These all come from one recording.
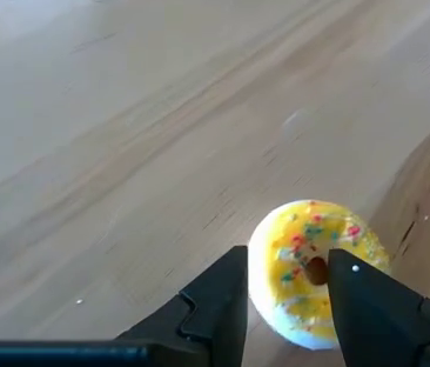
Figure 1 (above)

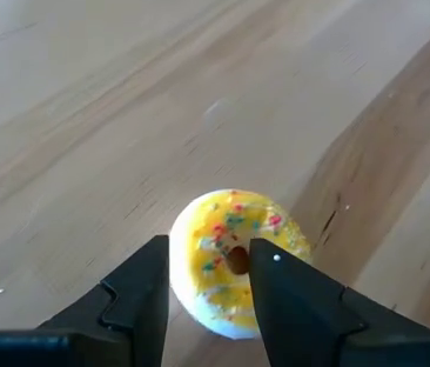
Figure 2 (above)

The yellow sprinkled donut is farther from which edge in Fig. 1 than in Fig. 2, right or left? left
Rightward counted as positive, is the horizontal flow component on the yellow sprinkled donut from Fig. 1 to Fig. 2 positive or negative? negative
